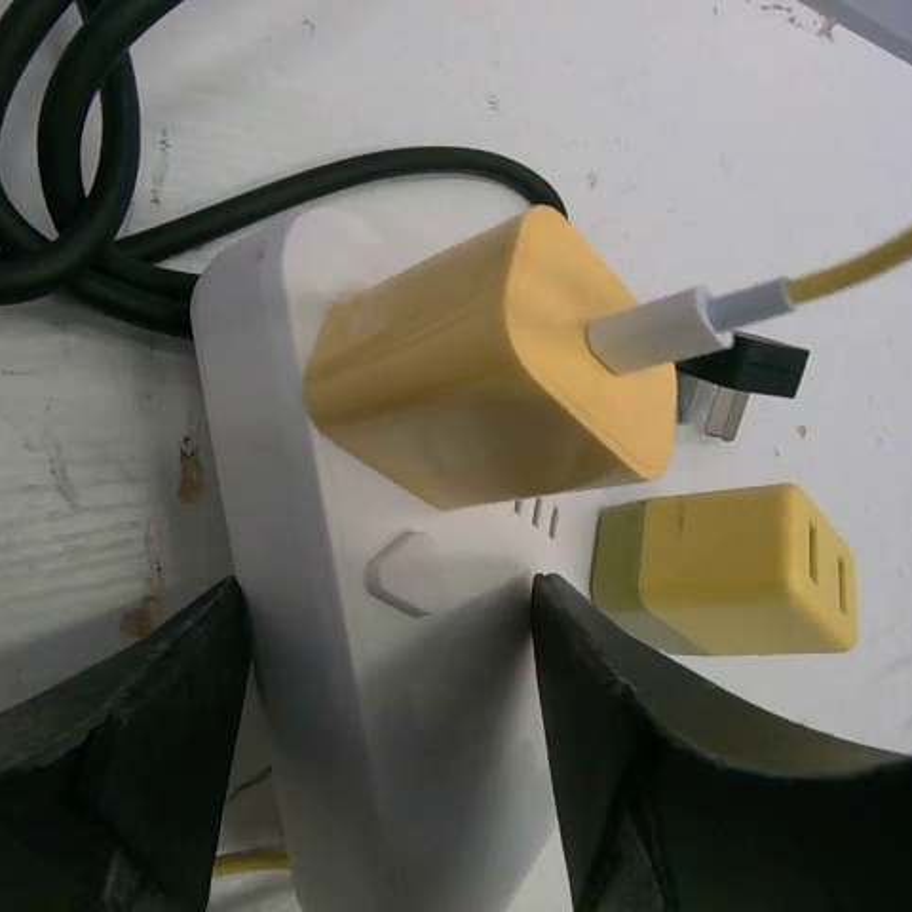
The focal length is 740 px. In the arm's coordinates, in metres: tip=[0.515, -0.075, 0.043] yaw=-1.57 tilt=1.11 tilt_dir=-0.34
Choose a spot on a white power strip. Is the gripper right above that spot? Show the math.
White power strip: pixel (424, 743)
Going straight down, the gripper lands at: (395, 584)
Error right in the image ≈ -0.006 m (measured parallel to the ground, though from here the point appears right of the landing spot)
Error up in the image ≈ -0.027 m
Image right, in the arm's axes = (cos(yaw), sin(yaw)) = (cos(-1.57), sin(-1.57)) = (0.001, -1.000)
Image up, in the arm's axes = (-sin(yaw), cos(yaw)) = (1.000, 0.001)
Move = error right * image right + error up * image up = -0.006 * (0.001, -1.000) + (-0.027) * (1.000, 0.001) = (-0.027, 0.006) m
Goal = tip + move = (0.515, -0.075) + (-0.027, 0.006) = (0.488, -0.069) m
Length of the move = sqrt((-0.027)^2 + 0.006^2) = 0.028 m
Lined up (within 0.02 m)? 0.028 >= 0.02, so no
